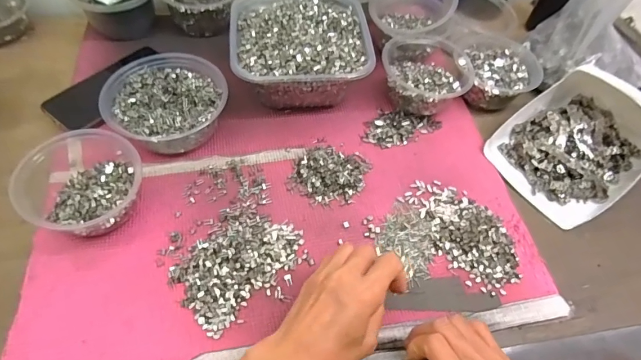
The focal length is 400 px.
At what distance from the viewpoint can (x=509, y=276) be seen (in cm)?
40.8

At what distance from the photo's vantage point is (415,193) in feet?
1.52

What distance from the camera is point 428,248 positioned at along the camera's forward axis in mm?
421

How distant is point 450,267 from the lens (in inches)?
16.30

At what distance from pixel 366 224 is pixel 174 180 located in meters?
0.23

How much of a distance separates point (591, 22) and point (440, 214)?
34.9 centimetres

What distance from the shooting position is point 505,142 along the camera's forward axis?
1.658ft

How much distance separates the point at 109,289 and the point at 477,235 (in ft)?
1.24

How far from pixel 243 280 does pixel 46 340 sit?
175mm

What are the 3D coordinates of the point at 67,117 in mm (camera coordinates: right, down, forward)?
(-313, -78, 495)

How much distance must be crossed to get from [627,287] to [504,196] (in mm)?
156

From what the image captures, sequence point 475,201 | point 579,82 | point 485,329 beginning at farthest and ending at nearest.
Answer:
point 579,82, point 475,201, point 485,329

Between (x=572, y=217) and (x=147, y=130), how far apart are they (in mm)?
495

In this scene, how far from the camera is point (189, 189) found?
17.74 inches

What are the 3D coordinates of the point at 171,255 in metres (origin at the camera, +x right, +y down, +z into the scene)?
(-0.152, 0.077, 0.406)

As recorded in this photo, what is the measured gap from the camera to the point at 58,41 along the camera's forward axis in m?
0.59

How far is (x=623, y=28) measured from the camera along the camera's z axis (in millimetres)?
655

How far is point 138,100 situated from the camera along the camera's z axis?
0.47m

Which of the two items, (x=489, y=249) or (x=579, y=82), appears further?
(x=579, y=82)

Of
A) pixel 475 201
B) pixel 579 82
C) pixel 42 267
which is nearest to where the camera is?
pixel 42 267

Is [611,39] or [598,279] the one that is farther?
[611,39]

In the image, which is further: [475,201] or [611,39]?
[611,39]

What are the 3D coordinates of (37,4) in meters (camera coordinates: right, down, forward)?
(-0.423, -0.263, 0.600)
